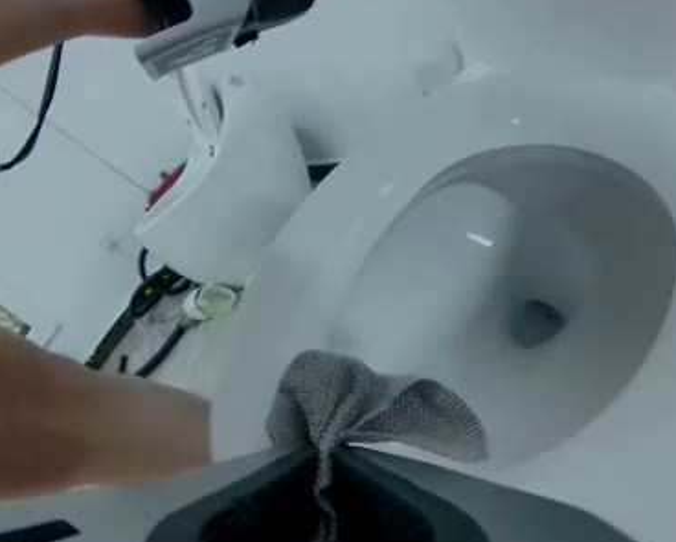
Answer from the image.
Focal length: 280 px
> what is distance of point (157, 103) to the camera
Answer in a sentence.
Along the camera's viewing axis, point (157, 103) is 1.169 m out.
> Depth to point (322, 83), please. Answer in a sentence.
From the viewpoint of this photo, point (322, 83) is 0.938 m away.
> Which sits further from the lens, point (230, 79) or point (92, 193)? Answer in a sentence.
Comparing point (230, 79) and point (92, 193), the more distant object is point (92, 193).
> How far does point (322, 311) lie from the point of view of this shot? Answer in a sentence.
Point (322, 311) sits 0.201 m from the camera.
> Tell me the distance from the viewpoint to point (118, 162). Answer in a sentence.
In this image, the depth of point (118, 162) is roughly 1.151 m.
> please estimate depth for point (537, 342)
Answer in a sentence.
The camera is separated from point (537, 342) by 0.341 m.
